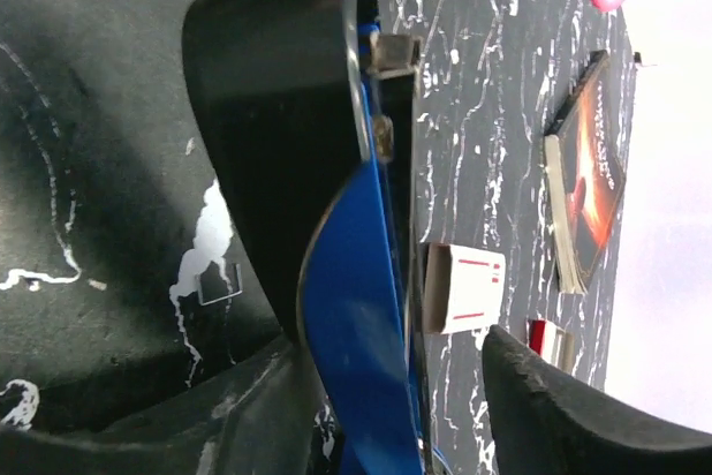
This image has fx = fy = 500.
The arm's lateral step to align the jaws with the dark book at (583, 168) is 15.6cm right.
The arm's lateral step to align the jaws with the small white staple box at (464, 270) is 2.8cm right.
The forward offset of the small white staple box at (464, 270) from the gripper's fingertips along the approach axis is 6.3cm.
